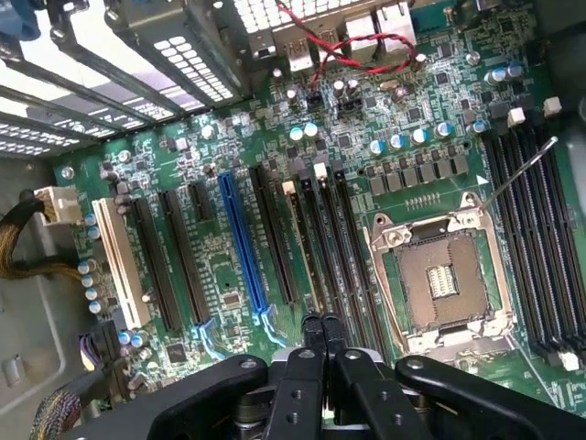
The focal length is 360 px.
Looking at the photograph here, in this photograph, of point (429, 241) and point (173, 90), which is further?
point (429, 241)

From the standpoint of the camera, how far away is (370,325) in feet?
0.76

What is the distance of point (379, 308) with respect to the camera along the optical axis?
231 millimetres

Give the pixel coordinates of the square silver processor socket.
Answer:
[444, 280]

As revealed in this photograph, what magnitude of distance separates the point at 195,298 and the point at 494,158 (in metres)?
0.21

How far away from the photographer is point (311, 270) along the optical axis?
23.0 cm

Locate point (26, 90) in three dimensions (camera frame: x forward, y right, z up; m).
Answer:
(0.148, -0.111, 0.056)

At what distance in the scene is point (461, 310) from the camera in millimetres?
227

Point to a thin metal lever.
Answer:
(517, 174)

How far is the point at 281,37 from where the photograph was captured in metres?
0.20

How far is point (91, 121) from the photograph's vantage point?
0.20m

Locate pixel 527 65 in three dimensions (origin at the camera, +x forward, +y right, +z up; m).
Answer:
(0.217, 0.143, 0.096)

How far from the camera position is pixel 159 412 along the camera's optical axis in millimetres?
79

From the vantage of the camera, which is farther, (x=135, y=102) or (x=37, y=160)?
(x=37, y=160)

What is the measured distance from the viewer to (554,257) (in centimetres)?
21.9

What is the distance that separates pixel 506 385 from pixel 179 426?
0.23 m

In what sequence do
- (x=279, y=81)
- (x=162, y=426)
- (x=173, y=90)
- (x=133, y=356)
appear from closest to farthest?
(x=162, y=426)
(x=173, y=90)
(x=279, y=81)
(x=133, y=356)

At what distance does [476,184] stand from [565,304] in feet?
0.30

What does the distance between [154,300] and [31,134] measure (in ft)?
0.40
